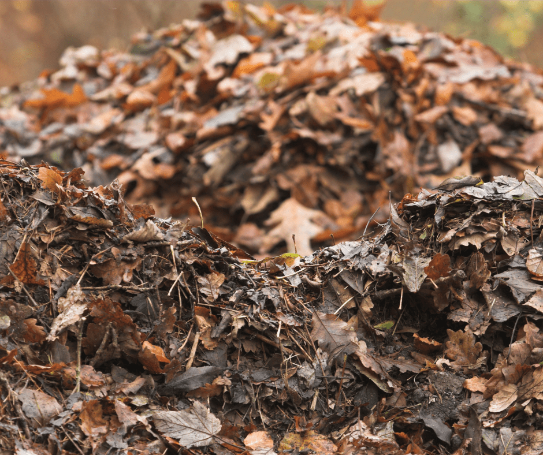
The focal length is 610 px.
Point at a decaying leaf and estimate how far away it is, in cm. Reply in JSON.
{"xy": [188, 425], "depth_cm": 71.1}
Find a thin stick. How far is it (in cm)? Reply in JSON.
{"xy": [79, 356], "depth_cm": 71.5}
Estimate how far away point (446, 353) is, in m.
0.783
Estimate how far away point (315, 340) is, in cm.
79.7
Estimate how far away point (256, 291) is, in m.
0.813
